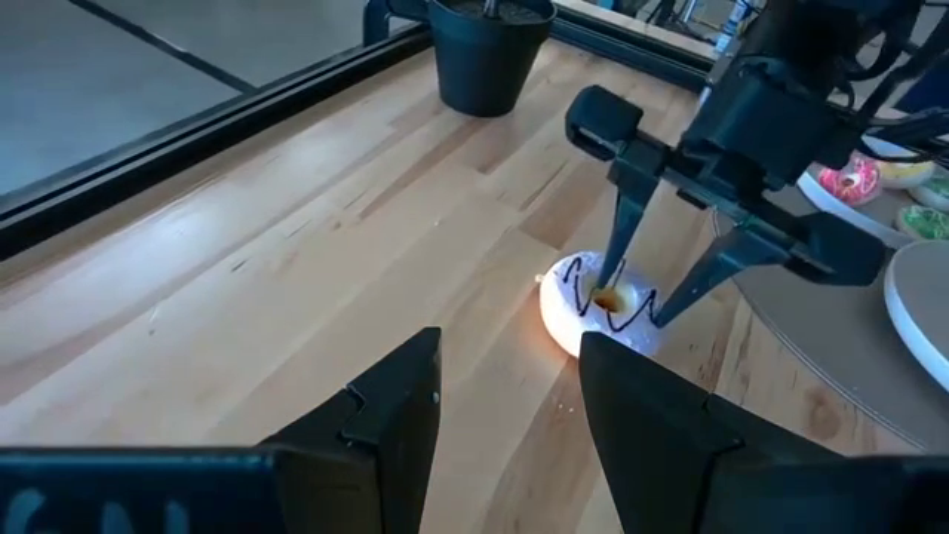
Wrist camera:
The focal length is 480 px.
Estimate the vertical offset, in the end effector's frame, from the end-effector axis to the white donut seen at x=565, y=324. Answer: down 78 mm
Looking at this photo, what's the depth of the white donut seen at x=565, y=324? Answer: roughly 300 mm
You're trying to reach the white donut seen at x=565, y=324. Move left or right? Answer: right
